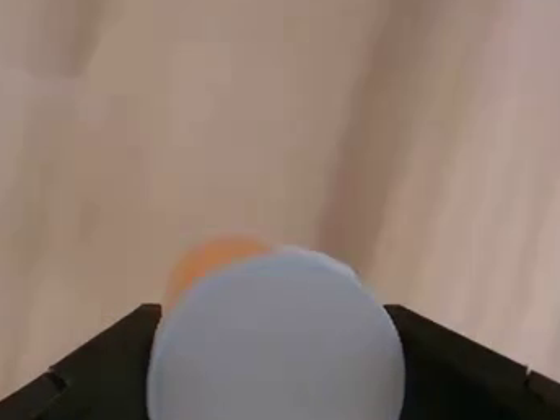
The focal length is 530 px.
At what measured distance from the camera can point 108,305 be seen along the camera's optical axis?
204 millimetres

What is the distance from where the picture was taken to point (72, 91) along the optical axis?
0.193m

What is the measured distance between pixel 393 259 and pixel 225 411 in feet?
0.566

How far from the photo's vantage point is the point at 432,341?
88mm

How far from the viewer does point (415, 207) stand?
0.244 m

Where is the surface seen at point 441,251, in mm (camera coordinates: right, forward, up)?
(74, 251, -19)

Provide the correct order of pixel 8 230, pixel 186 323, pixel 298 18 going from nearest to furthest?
pixel 186 323 < pixel 8 230 < pixel 298 18

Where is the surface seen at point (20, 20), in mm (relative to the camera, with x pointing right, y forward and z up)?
(-95, 185, 69)

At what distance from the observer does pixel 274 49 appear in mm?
217

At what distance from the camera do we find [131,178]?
20.3 centimetres

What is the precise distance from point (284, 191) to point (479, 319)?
0.389 feet

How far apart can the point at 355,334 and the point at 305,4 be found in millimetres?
169

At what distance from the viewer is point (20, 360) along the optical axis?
195 mm

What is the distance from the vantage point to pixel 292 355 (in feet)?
0.274

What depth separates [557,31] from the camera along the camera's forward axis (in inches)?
10.18

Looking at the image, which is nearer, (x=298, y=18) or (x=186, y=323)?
(x=186, y=323)

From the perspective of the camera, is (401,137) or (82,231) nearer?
(82,231)

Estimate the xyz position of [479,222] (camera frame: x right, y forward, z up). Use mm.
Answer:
(92, 256, -6)

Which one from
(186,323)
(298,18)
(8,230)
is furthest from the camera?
(298,18)

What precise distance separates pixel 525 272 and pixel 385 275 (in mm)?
76

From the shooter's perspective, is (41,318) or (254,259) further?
(41,318)

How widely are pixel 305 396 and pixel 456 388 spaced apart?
0.075 feet

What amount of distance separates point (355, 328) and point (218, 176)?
0.138 m
